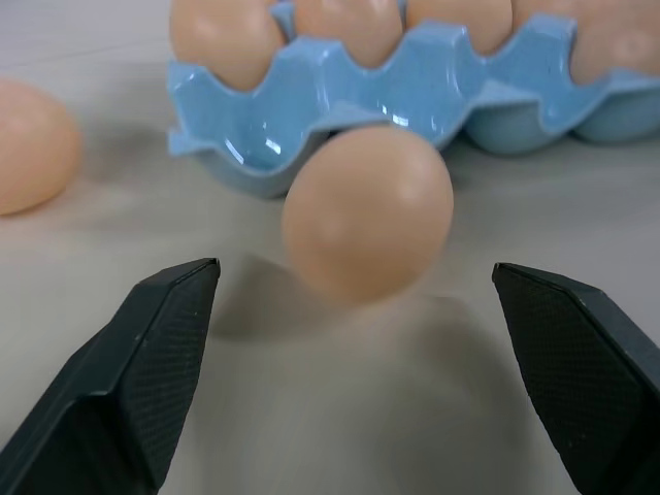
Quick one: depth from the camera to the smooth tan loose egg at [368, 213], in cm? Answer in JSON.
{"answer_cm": 8.6}
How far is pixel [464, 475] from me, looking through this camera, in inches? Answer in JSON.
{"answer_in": 3.2}
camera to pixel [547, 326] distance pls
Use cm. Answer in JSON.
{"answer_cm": 8.0}
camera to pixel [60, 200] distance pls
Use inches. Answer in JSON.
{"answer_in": 5.7}
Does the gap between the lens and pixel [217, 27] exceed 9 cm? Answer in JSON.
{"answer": true}
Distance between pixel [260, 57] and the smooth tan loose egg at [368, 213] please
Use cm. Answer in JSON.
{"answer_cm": 9.2}
